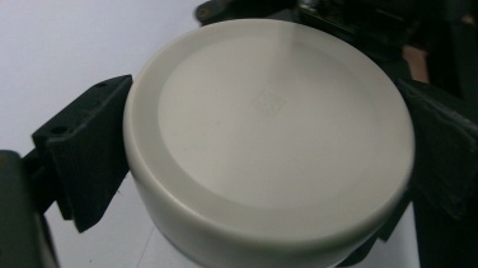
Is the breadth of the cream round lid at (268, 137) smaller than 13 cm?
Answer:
Yes.
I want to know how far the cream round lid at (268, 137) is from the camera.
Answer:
7.4 cm.
